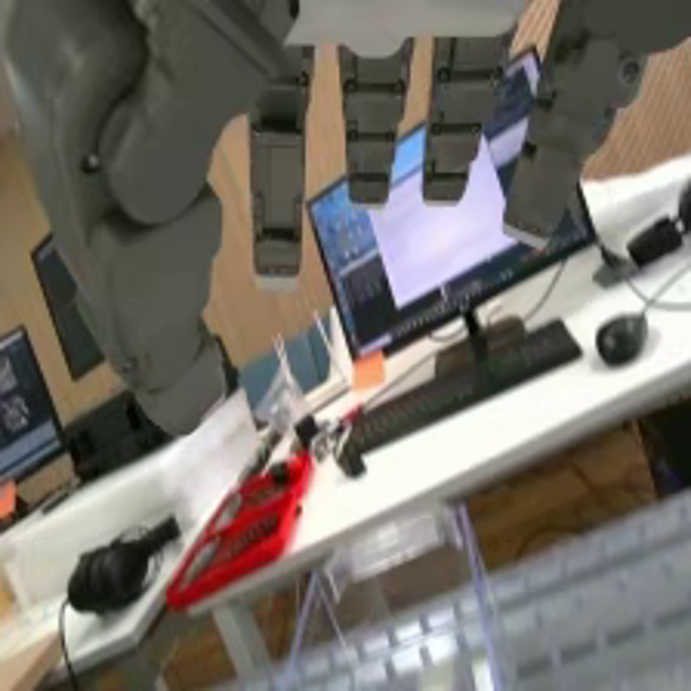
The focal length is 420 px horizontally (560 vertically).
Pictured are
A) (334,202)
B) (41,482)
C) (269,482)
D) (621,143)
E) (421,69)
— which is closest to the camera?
(269,482)

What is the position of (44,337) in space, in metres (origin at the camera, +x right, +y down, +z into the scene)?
(-2.323, -0.037, 3.187)

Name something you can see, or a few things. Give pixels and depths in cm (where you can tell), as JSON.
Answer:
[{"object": "red tray", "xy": [248, 532], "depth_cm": 71.4}, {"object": "clear container", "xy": [479, 578]}]

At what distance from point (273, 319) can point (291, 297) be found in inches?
7.01

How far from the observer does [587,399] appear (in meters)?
0.555

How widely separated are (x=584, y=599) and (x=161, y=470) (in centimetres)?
86.4

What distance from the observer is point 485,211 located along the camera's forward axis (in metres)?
0.878

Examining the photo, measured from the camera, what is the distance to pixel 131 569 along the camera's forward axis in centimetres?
75.4

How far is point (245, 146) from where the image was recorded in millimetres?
2784

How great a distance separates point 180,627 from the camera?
0.740 m

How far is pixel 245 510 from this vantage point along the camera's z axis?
0.801 m

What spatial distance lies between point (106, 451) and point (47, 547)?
20.5 cm

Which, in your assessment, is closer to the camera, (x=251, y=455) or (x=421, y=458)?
(x=421, y=458)

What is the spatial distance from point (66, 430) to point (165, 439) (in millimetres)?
352

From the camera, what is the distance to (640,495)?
143.1 centimetres

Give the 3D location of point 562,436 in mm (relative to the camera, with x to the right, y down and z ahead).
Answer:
(274, 90, 541)

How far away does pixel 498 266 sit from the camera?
877 millimetres

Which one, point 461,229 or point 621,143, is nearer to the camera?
point 461,229
